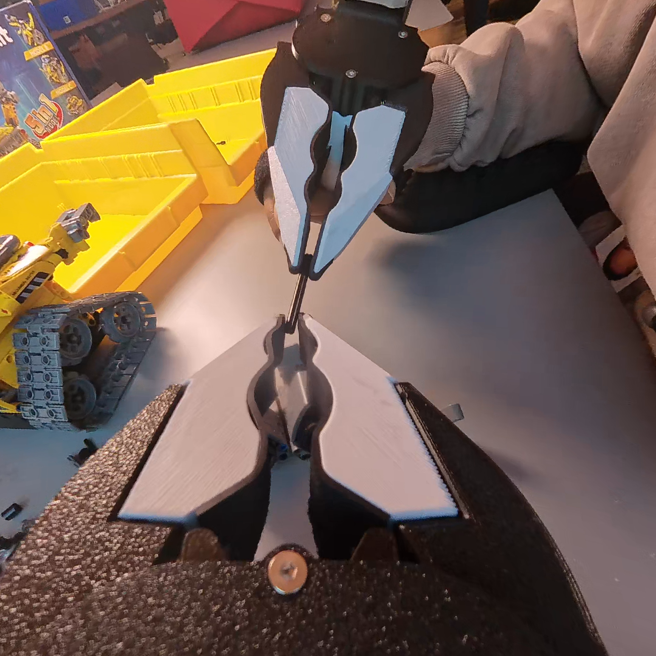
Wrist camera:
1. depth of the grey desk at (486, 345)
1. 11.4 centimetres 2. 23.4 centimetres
2. 23.4 centimetres
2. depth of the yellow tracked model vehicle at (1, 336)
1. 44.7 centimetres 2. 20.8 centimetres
2. 20.8 centimetres
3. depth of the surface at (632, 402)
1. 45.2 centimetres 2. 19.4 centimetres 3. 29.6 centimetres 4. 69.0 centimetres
2. 19.4 centimetres
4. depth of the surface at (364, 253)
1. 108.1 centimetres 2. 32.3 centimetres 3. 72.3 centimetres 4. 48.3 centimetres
2. 32.3 centimetres
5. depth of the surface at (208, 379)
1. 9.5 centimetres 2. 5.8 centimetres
1. 9.5 centimetres
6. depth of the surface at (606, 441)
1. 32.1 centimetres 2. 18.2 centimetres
2. 18.2 centimetres
